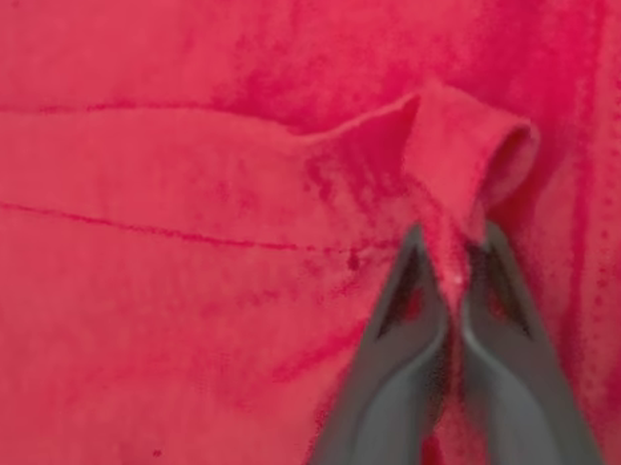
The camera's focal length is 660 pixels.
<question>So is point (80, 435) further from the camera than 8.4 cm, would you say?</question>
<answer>Yes</answer>
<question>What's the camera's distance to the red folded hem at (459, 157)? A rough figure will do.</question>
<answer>9 cm</answer>
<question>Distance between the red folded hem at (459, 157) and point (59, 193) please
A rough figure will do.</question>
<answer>8 cm</answer>
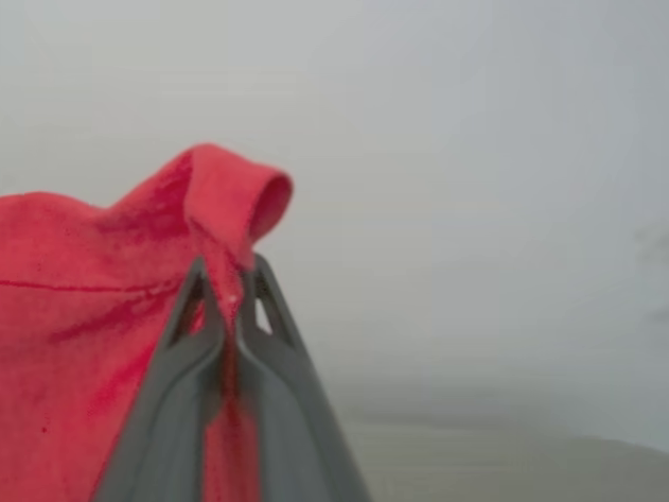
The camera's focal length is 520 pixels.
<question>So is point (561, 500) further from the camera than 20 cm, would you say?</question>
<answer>Yes</answer>
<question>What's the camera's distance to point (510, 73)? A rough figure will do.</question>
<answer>47 cm</answer>
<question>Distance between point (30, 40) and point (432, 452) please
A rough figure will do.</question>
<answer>51 cm</answer>
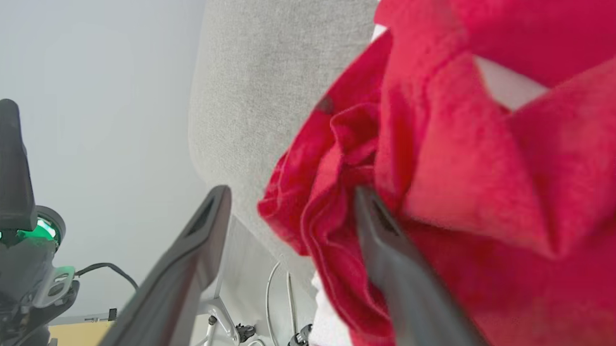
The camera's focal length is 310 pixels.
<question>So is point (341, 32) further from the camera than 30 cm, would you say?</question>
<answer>No</answer>
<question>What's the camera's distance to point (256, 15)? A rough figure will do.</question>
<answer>27 cm</answer>
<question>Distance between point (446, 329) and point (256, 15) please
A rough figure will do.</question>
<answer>28 cm</answer>
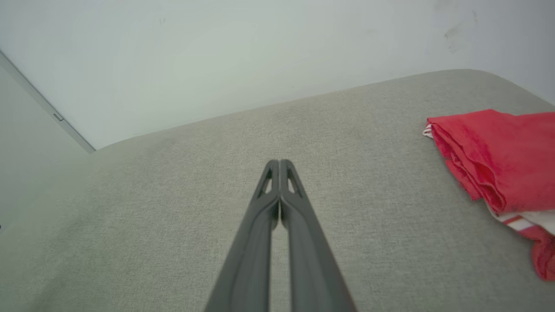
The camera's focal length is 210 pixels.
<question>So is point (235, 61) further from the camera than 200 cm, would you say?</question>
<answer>No</answer>
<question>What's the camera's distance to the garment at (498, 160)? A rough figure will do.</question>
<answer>20 cm</answer>
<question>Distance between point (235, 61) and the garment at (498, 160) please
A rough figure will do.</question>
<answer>64 cm</answer>
